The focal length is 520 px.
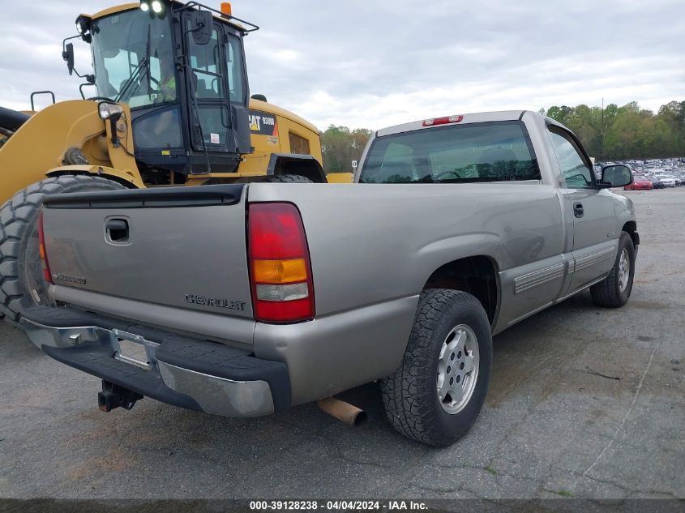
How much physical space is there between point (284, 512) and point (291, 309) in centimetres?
97

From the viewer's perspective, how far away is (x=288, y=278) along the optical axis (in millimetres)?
2047

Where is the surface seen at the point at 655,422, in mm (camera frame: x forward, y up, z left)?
(2967, -945, -1780)

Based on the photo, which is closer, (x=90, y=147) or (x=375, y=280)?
(x=375, y=280)

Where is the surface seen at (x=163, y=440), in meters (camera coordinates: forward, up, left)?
(3.00, -1.06, 1.03)

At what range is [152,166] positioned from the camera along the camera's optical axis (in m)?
6.47

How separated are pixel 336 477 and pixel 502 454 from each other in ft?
2.88

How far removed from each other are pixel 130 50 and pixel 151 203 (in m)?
4.66

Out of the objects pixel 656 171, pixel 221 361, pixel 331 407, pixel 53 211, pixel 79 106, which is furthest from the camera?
pixel 656 171

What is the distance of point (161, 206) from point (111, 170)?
3088 mm

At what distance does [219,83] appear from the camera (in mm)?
6672

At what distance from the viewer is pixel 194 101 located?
622 centimetres

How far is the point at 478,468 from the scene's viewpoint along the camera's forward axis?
2584 millimetres

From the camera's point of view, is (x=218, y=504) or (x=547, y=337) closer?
(x=218, y=504)

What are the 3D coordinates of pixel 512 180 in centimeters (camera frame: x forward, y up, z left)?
(409, 60, -134)

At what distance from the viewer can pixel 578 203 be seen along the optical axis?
4.21 meters

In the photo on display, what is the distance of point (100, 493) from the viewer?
2.48m

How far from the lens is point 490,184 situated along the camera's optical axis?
3.50 meters

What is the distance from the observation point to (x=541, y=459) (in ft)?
8.66

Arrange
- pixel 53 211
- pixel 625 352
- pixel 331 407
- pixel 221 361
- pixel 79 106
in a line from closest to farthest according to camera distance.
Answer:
pixel 221 361 < pixel 331 407 < pixel 53 211 < pixel 625 352 < pixel 79 106

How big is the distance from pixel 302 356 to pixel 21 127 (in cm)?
443

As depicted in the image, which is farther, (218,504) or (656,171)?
(656,171)

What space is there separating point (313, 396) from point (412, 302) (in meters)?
0.67
